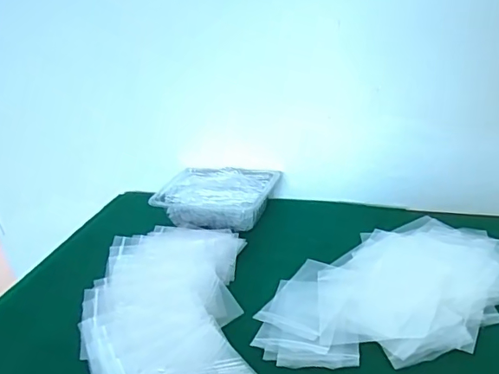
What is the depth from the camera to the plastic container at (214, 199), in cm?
76.6
